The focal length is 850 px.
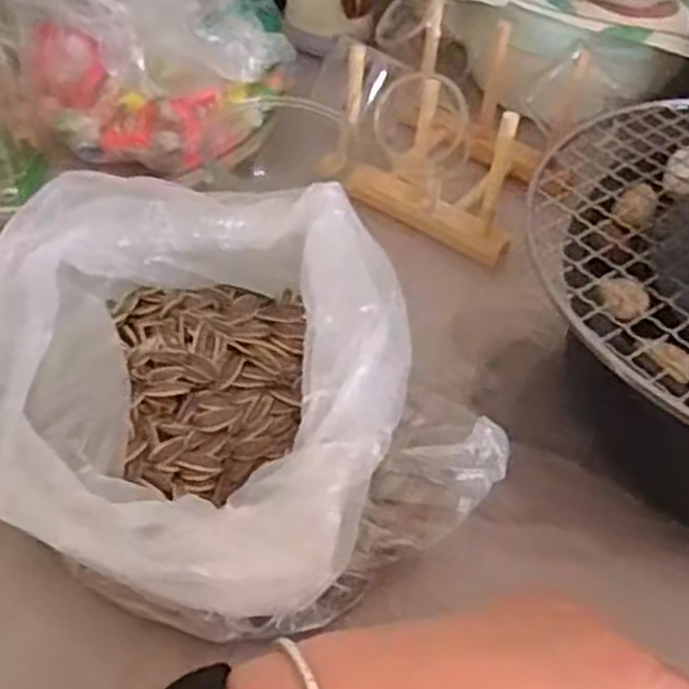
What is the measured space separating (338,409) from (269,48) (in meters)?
0.277

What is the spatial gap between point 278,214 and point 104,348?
106 millimetres

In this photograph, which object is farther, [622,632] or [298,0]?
[298,0]

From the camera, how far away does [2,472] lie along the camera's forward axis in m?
0.321

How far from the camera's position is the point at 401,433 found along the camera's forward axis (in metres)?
0.407

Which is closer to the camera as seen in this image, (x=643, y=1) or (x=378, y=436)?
(x=378, y=436)

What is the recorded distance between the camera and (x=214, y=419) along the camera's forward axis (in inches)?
16.03

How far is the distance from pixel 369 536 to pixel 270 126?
308mm

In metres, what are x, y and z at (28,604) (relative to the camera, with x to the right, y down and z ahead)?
(-0.139, 0.114, 0.369)

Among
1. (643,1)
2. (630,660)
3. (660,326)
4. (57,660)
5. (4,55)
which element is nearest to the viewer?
(630,660)

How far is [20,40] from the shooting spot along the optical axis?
557 mm

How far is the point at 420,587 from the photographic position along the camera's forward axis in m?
0.400

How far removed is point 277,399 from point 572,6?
39.7cm

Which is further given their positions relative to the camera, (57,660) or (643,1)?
(643,1)

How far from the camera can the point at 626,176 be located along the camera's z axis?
0.472m

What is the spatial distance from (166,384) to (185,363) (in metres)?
0.015

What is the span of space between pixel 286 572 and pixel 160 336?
15.3 centimetres

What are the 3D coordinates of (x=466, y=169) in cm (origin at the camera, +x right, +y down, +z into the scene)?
(8.2, -11.7, 57.3)

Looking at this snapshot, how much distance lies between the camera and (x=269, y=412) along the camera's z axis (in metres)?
0.412

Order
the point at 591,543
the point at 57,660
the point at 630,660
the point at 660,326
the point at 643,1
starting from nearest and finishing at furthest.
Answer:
the point at 630,660
the point at 57,660
the point at 660,326
the point at 591,543
the point at 643,1

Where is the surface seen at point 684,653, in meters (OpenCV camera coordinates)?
(0.157, 0.142, 0.387)

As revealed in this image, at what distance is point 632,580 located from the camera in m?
0.416

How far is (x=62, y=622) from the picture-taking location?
0.360 m
